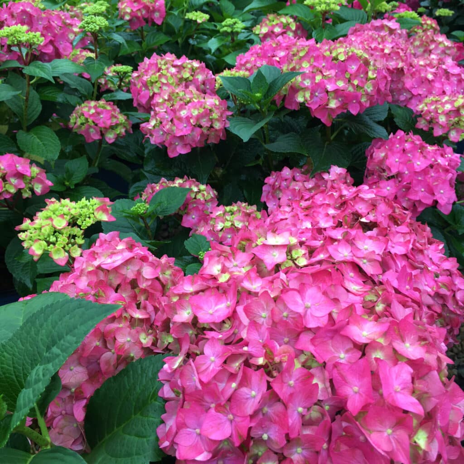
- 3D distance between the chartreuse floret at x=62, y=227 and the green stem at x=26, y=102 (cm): 30
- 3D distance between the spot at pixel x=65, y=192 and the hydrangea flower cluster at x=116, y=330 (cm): 42
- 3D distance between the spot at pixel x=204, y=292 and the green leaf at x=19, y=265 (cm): 39
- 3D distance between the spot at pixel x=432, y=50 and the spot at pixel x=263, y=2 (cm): 33
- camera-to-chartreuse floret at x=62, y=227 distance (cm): 71
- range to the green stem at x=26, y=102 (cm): 94
